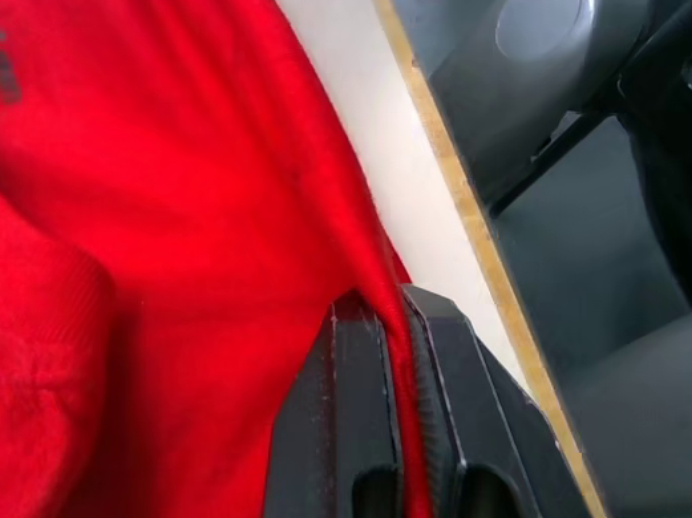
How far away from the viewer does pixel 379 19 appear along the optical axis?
0.153m

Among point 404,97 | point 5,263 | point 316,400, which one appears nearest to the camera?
point 316,400

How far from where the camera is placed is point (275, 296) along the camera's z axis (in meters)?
0.106

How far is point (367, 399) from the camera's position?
64 millimetres

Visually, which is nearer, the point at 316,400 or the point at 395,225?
the point at 316,400

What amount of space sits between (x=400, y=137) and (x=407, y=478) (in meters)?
0.089

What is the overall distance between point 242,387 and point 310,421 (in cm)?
3.5

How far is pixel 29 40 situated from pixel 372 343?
0.135 meters

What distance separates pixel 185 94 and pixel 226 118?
15mm

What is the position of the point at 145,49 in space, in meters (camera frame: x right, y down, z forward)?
(-0.054, -0.057, 0.139)

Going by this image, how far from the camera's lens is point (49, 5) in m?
0.144

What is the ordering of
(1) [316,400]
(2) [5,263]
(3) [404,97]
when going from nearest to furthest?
(1) [316,400] < (2) [5,263] < (3) [404,97]

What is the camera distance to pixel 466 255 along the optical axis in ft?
0.384

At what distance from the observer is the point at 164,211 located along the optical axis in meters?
0.118

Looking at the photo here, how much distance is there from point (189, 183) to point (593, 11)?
10.79 inches

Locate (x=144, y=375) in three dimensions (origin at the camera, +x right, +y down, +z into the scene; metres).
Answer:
(-0.038, 0.022, 0.096)

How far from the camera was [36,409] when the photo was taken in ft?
0.277

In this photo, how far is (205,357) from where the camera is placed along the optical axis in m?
0.100

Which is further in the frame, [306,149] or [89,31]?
[89,31]

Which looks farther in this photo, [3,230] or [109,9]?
[109,9]

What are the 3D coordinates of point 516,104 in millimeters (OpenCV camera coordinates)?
(107, -98, 334)

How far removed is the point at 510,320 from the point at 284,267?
4.8 centimetres

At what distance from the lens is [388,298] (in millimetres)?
79
